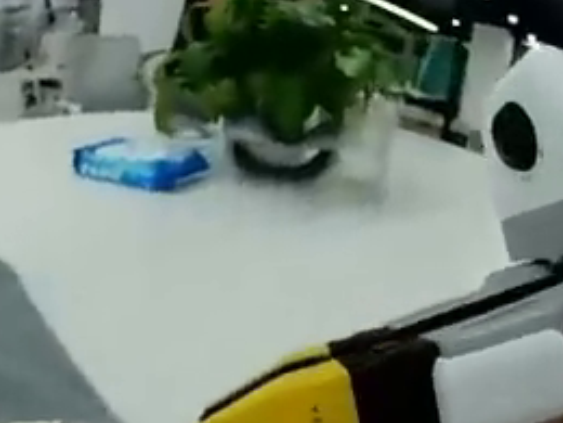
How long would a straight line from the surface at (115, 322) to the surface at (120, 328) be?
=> 0.8 centimetres.
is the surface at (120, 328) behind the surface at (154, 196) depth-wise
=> Nope.
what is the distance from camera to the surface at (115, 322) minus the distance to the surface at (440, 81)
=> -151.0 centimetres.
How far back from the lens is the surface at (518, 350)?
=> 9.1 centimetres.
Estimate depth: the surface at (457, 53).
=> 180.3 centimetres.
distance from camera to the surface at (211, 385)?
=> 24.8 centimetres.
